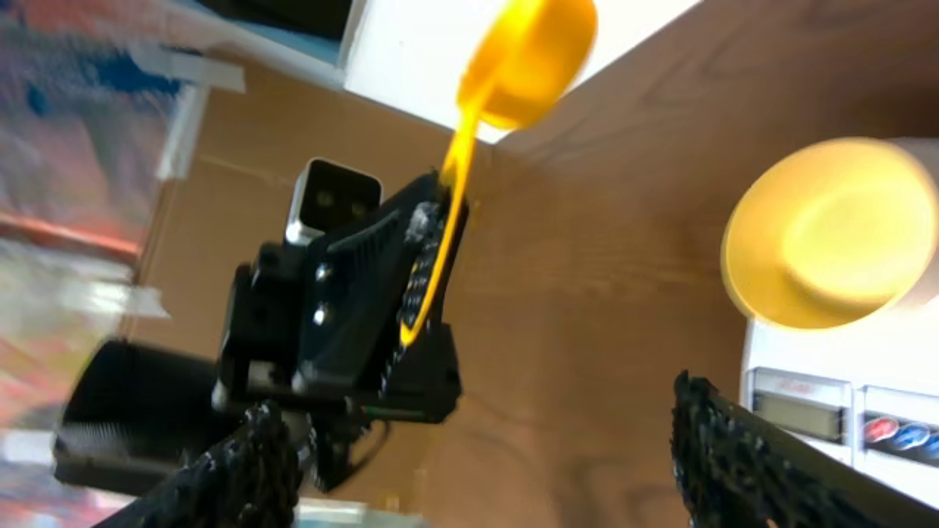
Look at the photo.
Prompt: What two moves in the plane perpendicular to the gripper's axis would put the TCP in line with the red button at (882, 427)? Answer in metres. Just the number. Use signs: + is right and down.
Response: 0.248, 0.136

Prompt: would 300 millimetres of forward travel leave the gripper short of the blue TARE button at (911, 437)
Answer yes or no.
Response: no

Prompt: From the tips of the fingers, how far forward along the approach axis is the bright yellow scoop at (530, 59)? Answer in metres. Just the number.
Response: 0.096

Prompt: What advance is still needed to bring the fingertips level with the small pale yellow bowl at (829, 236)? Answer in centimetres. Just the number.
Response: 22.4

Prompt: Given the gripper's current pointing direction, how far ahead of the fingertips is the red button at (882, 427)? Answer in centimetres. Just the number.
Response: 14.5

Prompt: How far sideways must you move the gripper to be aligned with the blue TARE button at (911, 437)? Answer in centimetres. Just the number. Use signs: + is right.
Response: 25.3

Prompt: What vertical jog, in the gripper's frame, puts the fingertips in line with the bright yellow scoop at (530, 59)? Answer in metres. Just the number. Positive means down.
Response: -0.067

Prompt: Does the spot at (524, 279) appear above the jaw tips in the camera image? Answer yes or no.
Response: yes

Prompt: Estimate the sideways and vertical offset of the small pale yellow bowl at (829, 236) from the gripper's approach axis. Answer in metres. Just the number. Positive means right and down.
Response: 0.243, 0.045

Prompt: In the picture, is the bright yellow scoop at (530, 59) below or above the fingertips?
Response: above

